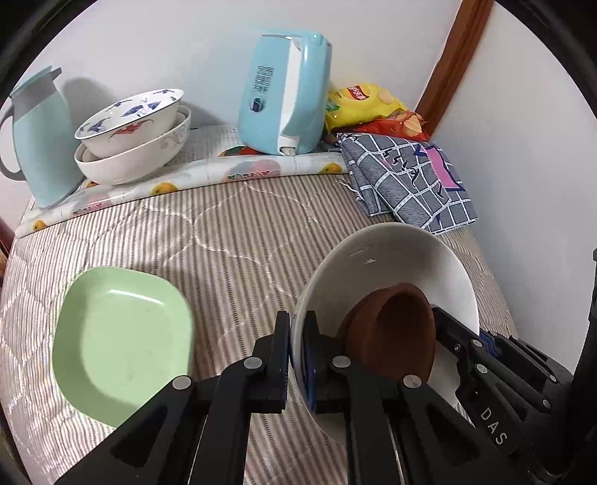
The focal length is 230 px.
Input: Let me know the depth of the light blue kettle near (287,100). (in millimetres) Tell me briefly.
Output: Looks like 254 mm.
Input: When you look at this picture and think about how far things are from the camera, which would you say is nearer, the large white bowl near (395,261) or the green square plate near (123,343)? Tell me briefly.
Output: The large white bowl is in front.
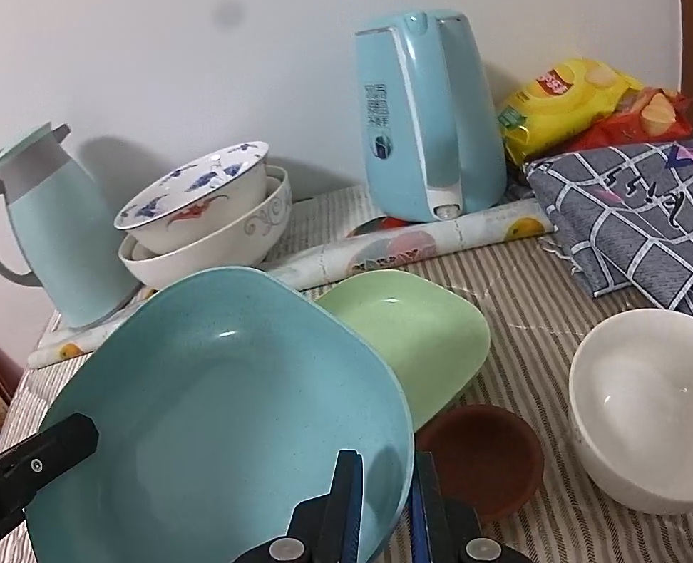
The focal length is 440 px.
Input: Let me know the depth of the green plate near (412,338). (in millimetres) Tell me briefly.
Output: Looks like 326 mm.
Input: When you look at this picture and think about how far things are from the camera, which would you say is nearer, the folded checked cloth near (676,217) or the white bowl near (669,410)? Tell me briefly.
Output: The white bowl is in front.
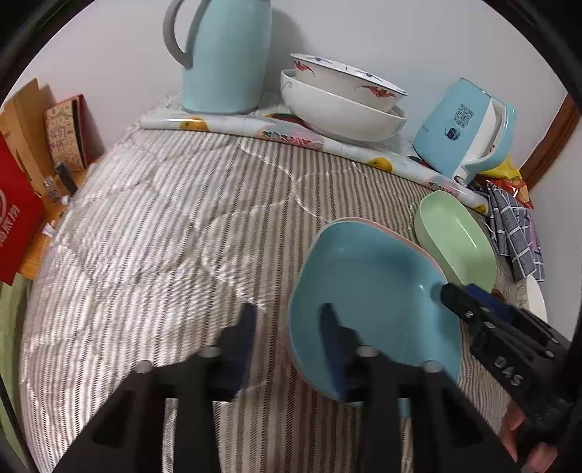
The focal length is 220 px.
Input: Let me know the depth of the pink plate near (367,224). (in millimetres) Tell me briefly.
Output: Looks like 170 mm.
Input: When you look at this picture and think about how far things are from the camera, which would you say is nearer, the blue square plate near (375,295) or the green square plate near (455,240)? Tell me briefly.
Output: The blue square plate is in front.
